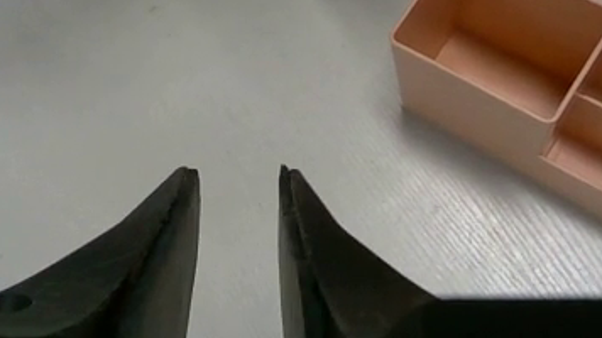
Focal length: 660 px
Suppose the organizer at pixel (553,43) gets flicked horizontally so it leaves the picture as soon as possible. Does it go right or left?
right
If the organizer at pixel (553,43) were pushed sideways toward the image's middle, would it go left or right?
left
